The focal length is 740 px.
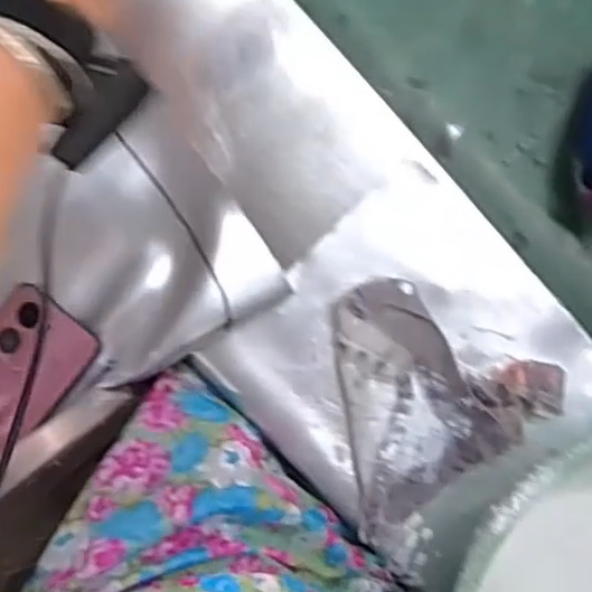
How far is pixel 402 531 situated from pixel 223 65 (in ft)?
1.257

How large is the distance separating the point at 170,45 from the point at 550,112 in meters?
0.304

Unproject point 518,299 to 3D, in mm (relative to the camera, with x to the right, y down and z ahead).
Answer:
(179, 4, 578)

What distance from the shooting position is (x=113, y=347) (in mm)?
557

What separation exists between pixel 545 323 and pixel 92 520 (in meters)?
0.370

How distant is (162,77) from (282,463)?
1.013ft

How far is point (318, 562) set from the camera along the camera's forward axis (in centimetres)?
55.9

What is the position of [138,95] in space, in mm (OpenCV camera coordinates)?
(-90, -115, 446)

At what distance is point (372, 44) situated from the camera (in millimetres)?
619

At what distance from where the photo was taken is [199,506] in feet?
1.637

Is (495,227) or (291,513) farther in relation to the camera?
(495,227)

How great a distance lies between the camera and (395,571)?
576 mm

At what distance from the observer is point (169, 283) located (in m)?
0.559

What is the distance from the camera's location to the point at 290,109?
57.8 cm

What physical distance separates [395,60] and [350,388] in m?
0.271

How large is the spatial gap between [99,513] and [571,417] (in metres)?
0.379

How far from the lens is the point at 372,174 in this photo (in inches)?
22.69

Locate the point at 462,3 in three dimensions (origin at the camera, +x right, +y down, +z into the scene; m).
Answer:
(0.137, -0.234, 0.613)

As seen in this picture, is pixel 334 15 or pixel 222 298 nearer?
pixel 222 298

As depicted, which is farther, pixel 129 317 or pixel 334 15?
pixel 334 15

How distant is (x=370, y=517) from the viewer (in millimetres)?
558
